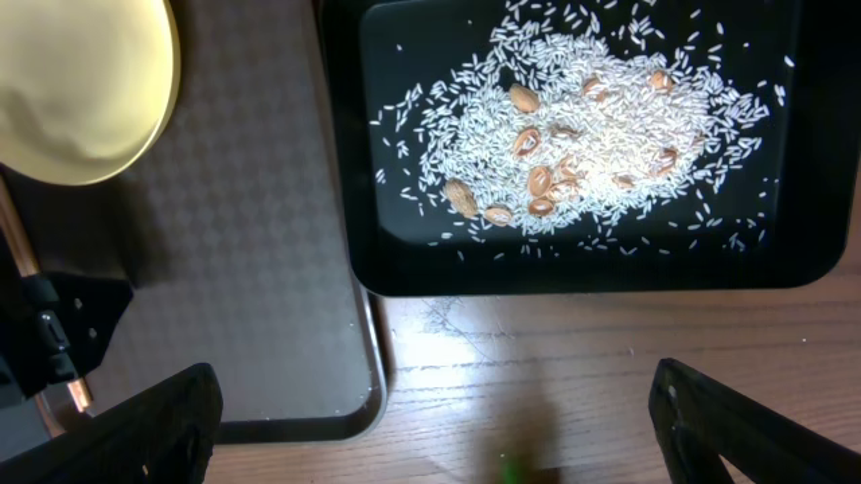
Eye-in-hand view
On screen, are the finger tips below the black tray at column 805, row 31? yes
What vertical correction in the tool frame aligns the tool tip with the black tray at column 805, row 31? 7.6 centimeters up
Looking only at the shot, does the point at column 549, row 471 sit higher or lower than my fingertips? lower
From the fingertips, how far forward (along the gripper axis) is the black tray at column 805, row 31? around 19.3 centimeters
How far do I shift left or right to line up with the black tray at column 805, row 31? 20.6 centimeters right
